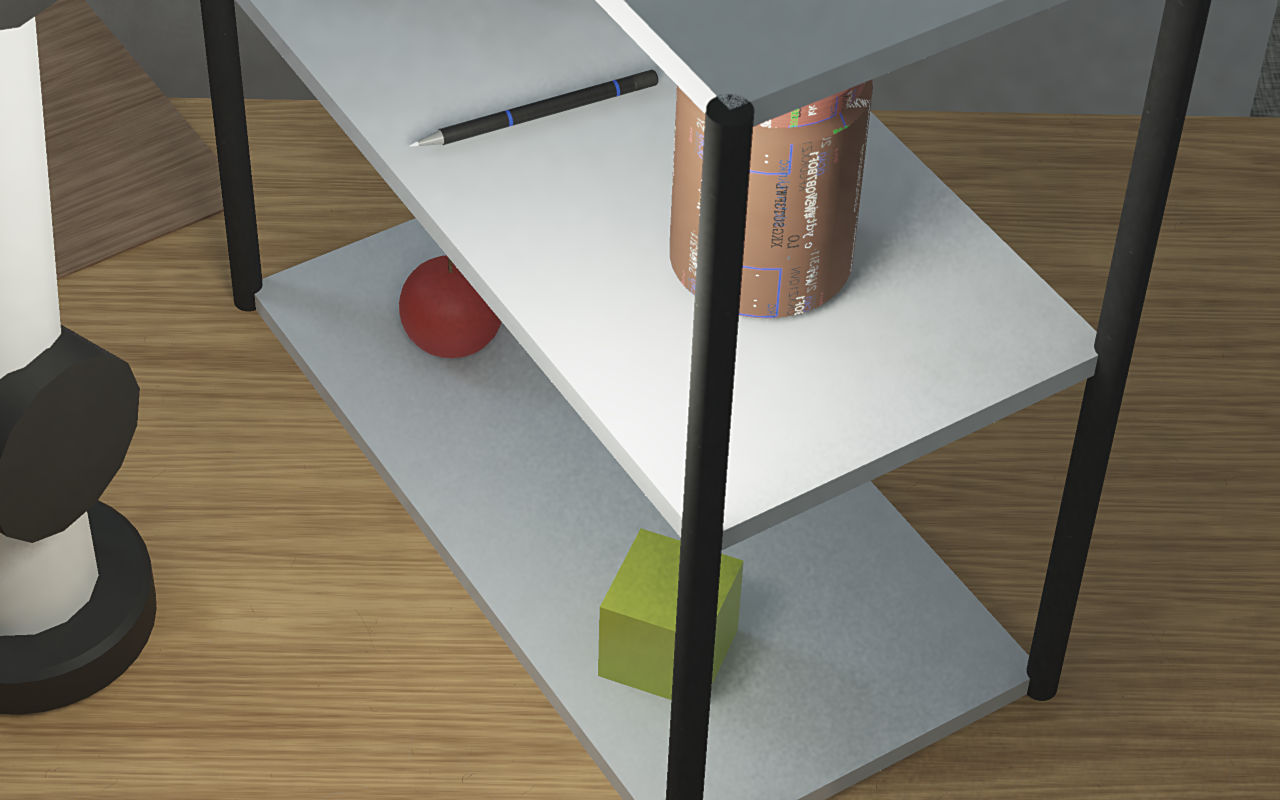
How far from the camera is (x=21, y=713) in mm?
1472

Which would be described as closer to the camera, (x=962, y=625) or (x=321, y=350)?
(x=962, y=625)

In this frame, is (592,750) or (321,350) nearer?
(592,750)

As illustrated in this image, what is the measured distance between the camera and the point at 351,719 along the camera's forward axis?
1481mm

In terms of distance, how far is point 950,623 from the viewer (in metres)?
1.519

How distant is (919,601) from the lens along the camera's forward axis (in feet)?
5.018

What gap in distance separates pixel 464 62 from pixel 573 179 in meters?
0.107

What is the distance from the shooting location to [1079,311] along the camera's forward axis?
1710 millimetres

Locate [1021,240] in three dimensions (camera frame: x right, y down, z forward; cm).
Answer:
(24.2, -10.1, 175.2)

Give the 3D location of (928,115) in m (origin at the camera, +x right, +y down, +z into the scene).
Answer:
(0.191, -0.189, 1.833)

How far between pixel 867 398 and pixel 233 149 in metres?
0.480

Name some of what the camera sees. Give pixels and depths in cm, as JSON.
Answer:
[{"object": "pen", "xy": [540, 109], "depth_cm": 141.2}]

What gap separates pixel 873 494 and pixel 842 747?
0.593 ft

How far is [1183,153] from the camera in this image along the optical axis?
1.814 metres

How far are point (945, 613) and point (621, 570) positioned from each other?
19.1cm

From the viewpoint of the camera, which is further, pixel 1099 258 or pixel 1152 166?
pixel 1099 258

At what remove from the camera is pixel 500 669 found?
150.6 centimetres

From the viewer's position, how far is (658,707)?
1.474 metres
